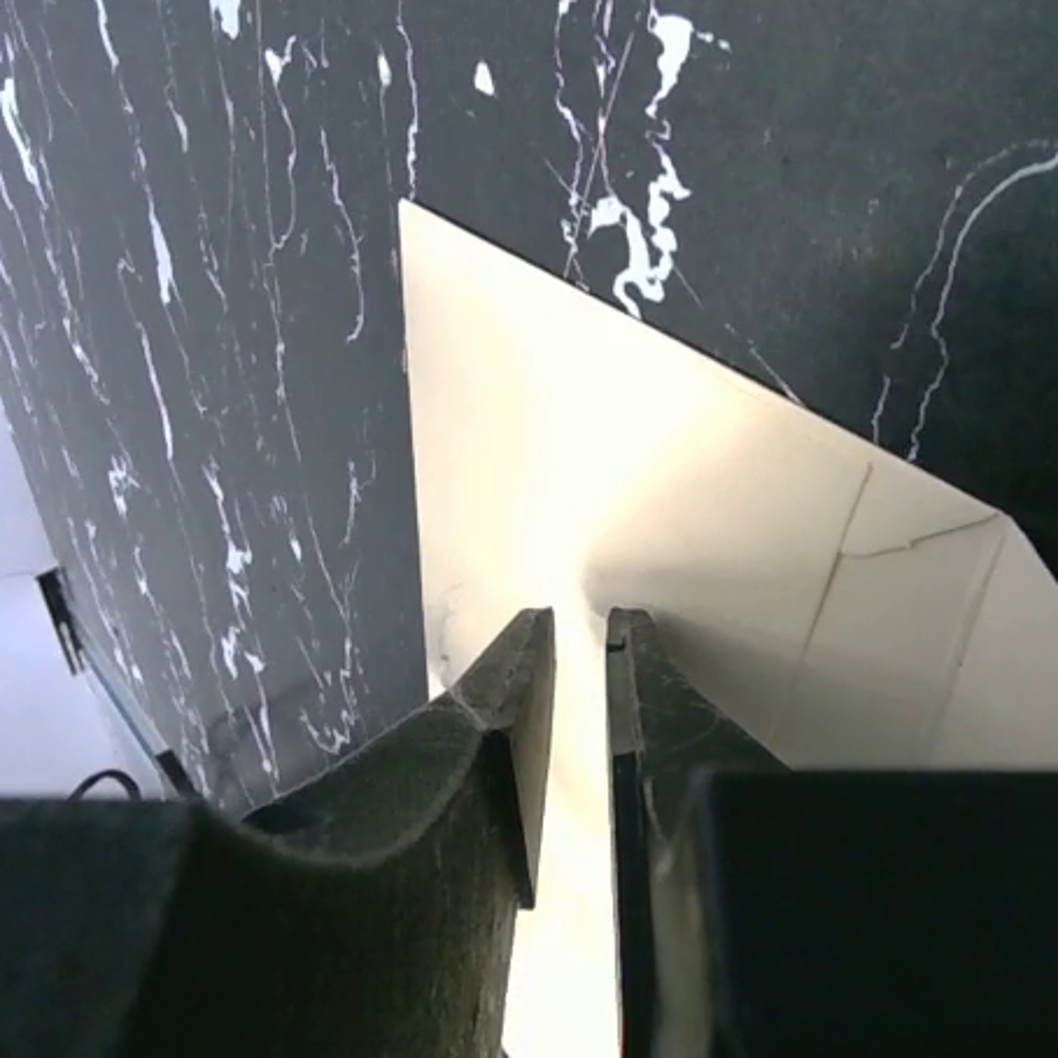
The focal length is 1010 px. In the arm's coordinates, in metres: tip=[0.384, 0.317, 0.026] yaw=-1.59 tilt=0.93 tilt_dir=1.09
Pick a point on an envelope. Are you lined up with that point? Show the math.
Envelope: pixel (630, 485)
Where the gripper would land if lowered straight down: (625, 604)
Error right in the picture ≈ 0.002 m
Error up in the picture ≈ 0.022 m
Picture right, in the arm's axes = (cos(yaw), sin(yaw)) = (cos(-1.59), sin(-1.59)) = (-0.019, -1.000)
Picture up, in the arm's axes = (-sin(yaw), cos(yaw)) = (1.000, -0.019)
Move = error right * picture right + error up * picture up = 0.002 * (-0.019, -1.000) + 0.022 * (1.000, -0.019) = (0.022, -0.002) m
Goal = tip + move = (0.384, 0.317) + (0.022, -0.002) = (0.406, 0.315) m
Length of the move = sqrt(0.022^2 + (-0.002)^2) = 0.022 m
Lined up (within 0.02 m)? 0.022 >= 0.02, so no
